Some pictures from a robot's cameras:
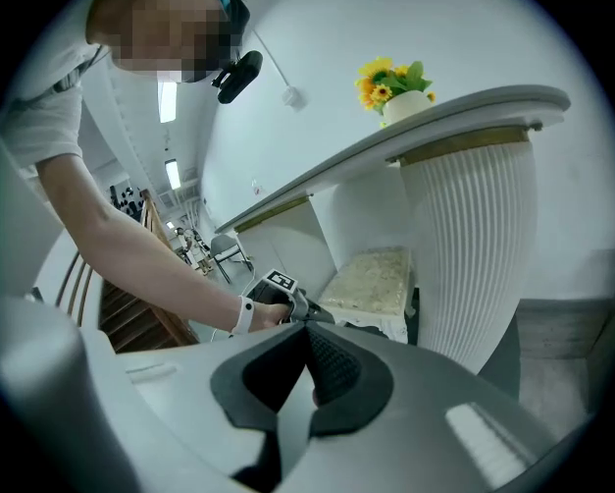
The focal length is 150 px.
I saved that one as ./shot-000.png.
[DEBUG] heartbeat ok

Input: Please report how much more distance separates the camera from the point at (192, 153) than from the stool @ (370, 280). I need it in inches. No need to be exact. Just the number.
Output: 75
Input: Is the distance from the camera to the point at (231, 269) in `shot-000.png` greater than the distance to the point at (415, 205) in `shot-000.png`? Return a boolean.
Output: true
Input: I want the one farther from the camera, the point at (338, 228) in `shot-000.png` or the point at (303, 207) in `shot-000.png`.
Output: point at (338, 228) in `shot-000.png`
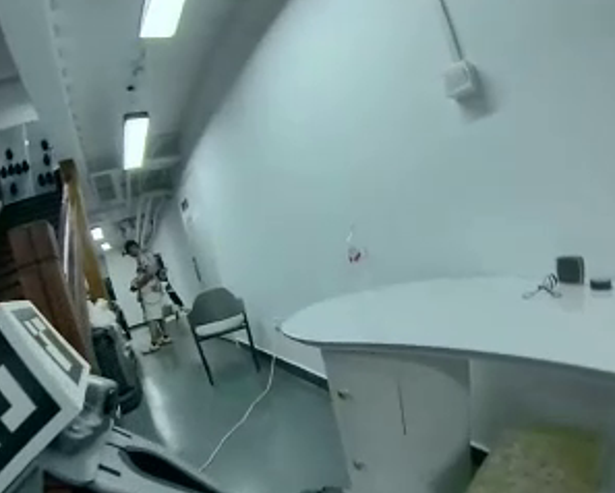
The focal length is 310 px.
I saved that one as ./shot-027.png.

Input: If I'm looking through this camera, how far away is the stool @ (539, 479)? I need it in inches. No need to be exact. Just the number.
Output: 17
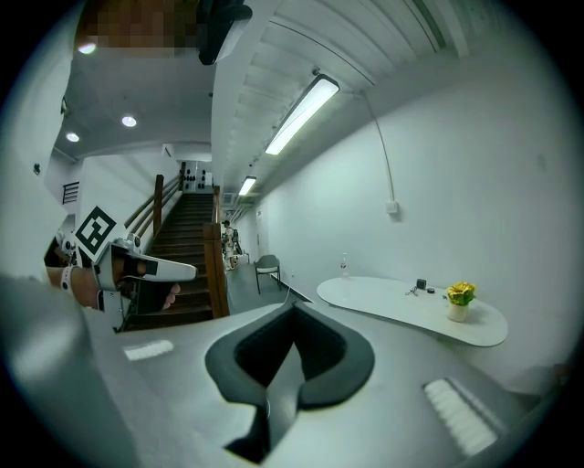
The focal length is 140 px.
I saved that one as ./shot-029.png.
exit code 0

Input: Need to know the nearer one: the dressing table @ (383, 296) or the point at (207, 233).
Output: dressing table @ (383, 296)
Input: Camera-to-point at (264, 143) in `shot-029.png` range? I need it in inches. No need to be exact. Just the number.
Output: 79
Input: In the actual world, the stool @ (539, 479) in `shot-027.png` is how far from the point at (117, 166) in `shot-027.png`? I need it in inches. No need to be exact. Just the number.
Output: 183
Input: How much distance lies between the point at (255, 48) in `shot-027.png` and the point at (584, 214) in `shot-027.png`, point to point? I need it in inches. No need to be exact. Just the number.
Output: 77
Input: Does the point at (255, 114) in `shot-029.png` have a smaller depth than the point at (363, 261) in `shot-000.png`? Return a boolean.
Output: false
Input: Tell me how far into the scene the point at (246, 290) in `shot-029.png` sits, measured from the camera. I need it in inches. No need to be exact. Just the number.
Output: 110
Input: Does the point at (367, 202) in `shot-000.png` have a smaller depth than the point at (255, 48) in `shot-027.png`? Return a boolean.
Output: true
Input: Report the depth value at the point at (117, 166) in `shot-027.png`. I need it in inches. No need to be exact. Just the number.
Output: 148
